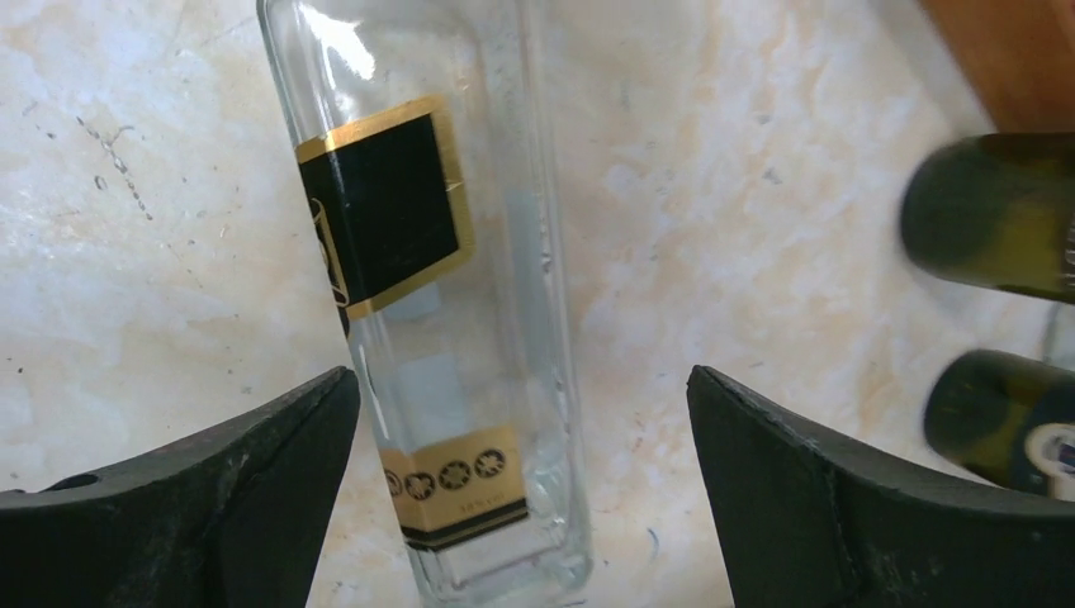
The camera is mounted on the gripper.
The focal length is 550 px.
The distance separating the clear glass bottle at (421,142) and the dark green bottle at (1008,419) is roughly 33.3 cm.
